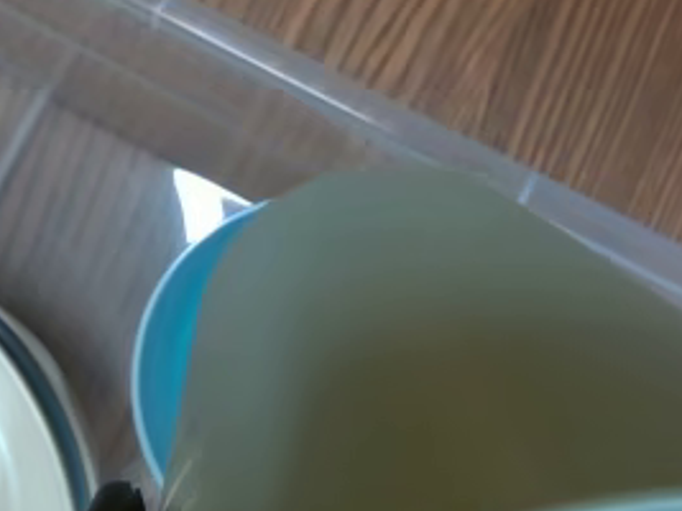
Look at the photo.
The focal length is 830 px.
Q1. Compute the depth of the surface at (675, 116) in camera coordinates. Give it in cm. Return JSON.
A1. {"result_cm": 31.0}

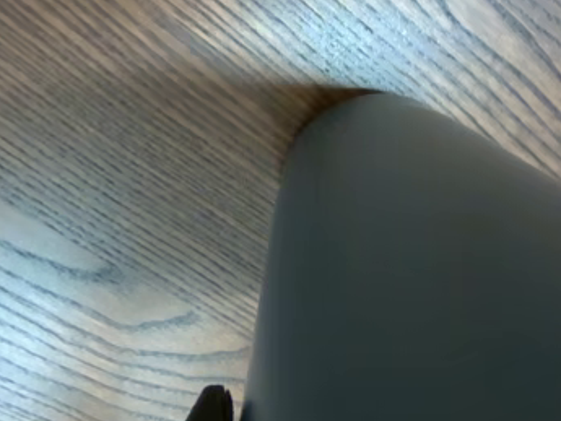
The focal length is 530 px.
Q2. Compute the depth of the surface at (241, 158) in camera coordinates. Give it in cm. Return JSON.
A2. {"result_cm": 19.9}

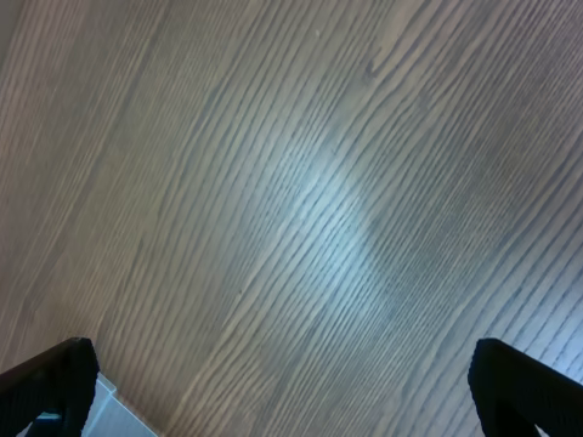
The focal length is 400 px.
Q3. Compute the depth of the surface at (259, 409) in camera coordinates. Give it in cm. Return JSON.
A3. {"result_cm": 37.6}

